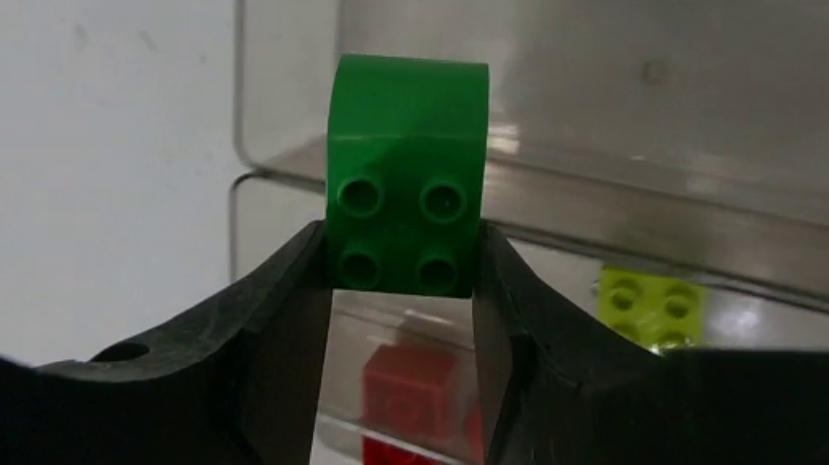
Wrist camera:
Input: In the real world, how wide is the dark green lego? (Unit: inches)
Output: About 1.2 in across.
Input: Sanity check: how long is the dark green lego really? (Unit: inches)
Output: Maybe 1.9 in.
